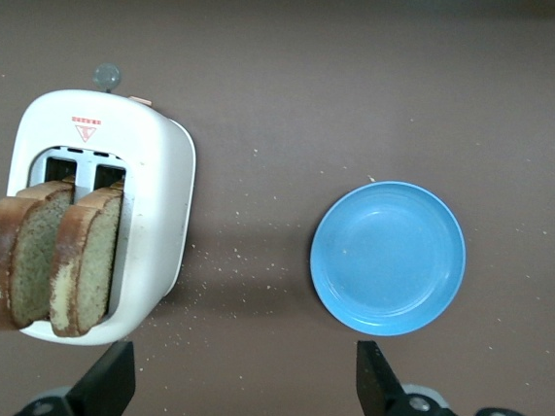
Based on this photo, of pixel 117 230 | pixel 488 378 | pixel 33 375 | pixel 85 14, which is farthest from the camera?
pixel 488 378

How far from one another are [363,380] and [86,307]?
218 millimetres

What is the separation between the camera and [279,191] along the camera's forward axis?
487 mm

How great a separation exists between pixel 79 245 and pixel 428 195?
396 mm

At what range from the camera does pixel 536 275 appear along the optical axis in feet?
1.71

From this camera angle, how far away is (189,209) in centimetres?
46.1

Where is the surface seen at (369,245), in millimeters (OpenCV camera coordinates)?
(120, 49, 494)

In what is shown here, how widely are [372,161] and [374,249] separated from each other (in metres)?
0.11

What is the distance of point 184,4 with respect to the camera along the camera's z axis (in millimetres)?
460

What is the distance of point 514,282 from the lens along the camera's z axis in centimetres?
52.0

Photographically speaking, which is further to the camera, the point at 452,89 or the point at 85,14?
the point at 452,89

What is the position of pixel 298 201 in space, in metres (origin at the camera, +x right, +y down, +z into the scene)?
(0.027, -0.008, 0.489)

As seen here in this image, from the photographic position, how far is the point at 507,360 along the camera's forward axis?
0.53 metres

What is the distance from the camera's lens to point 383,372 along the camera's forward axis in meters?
0.12

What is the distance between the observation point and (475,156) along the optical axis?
50.2 cm

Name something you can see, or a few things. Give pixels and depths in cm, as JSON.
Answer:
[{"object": "white toaster", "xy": [162, 178], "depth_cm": 32.6}, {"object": "blue plate", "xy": [386, 258], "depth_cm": 49.7}]

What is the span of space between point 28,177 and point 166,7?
27.8 centimetres

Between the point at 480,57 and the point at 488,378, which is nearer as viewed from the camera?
the point at 480,57
